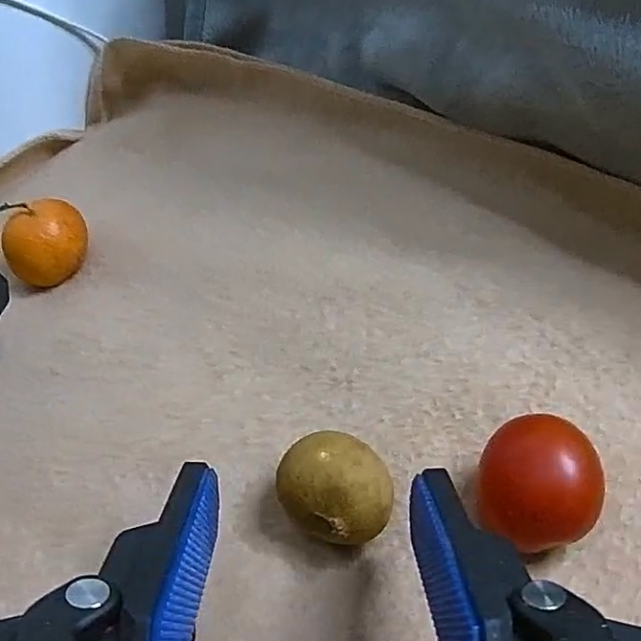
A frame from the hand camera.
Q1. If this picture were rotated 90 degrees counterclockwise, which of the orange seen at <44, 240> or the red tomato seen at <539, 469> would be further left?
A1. the orange

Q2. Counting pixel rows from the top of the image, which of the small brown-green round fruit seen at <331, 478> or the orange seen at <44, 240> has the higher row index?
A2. the small brown-green round fruit

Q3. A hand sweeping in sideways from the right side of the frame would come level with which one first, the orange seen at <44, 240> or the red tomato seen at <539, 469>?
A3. the red tomato

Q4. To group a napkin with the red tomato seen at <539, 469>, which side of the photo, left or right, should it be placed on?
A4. right

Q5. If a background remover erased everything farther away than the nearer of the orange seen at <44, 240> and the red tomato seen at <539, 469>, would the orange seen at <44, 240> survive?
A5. no

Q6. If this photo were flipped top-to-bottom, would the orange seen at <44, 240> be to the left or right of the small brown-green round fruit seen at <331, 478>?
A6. left

